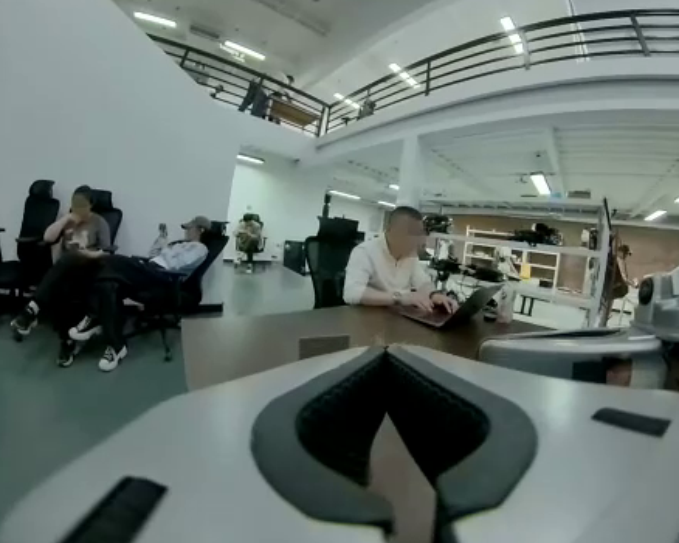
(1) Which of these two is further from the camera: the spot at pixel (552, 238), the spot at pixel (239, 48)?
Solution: The spot at pixel (239, 48).
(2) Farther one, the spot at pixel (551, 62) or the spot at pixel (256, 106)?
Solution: The spot at pixel (256, 106).
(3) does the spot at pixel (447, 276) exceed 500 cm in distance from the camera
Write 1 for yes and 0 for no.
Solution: 0
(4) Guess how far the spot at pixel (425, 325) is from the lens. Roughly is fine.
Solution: ~87 cm.
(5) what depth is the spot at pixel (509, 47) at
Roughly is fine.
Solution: ~145 cm.
